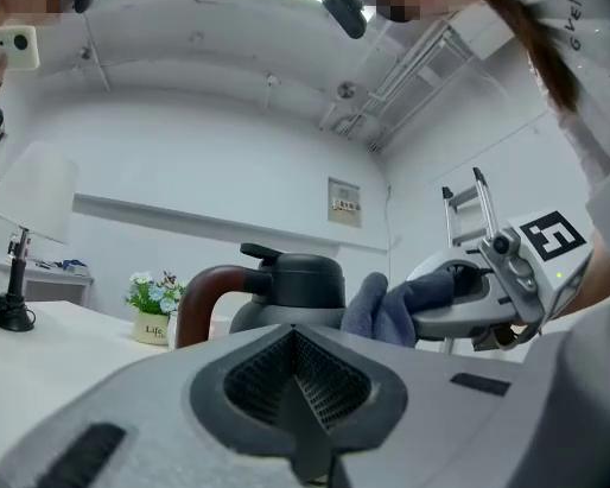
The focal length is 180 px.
[request] How far away does the kettle @ x=294, y=287 sit from the point where this was shot (m)?
[reply] 0.15 m
[request] The spot at pixel x=322, y=246 and the cloth @ x=382, y=308: which one is nearer to the camera?
[reply] The cloth @ x=382, y=308
[request] What's the distance to the spot at pixel x=135, y=277 from the camera position (m)?
[reply] 0.34 m
[request] Please tell me the depth of the spot at pixel x=366, y=140 as seen from the camera. (Unit: m)
[reply] 2.69 m
[request] checking depth order, the spot at pixel x=207, y=249 or the spot at pixel x=323, y=132 nearer the camera?
[reply] The spot at pixel x=207, y=249
[request] What is the depth value of the spot at pixel x=268, y=198 (m)?
[reply] 1.79 m
[request] how far is the spot at pixel x=207, y=249 from the cloth @ x=382, y=308 in real life
(Unit: m)
[reply] 1.73 m
